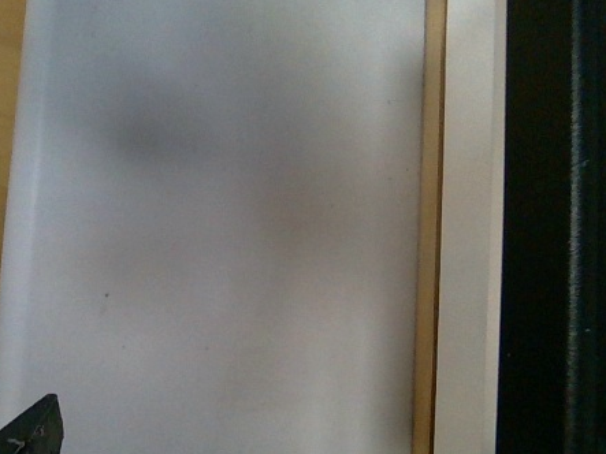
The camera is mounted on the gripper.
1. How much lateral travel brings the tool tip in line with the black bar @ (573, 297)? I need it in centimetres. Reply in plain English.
Roughly 4.5 centimetres to the right.
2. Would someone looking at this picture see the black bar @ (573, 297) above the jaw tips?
Yes.
